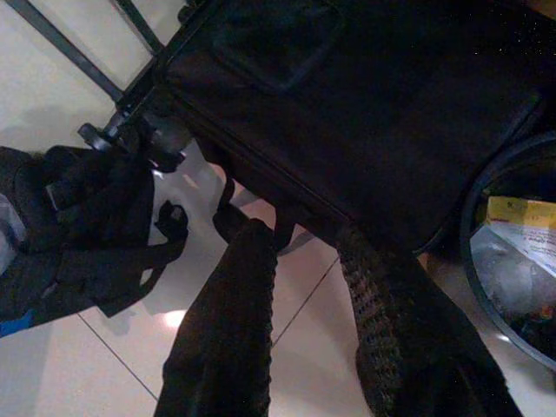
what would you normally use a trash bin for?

it's for throwing away rubbish.

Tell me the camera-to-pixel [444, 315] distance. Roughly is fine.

6 cm.

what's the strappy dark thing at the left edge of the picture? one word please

bag

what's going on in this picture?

two dark gripper fingers reach down towards a big black bag on a tiled floor, with another dark bag on the left and a round bin on the right.

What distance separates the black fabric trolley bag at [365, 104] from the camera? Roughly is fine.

40 cm.

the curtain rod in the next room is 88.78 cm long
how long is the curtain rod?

88.78 cm

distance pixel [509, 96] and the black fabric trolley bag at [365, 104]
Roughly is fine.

15 cm.

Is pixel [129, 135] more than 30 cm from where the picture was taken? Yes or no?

Yes.

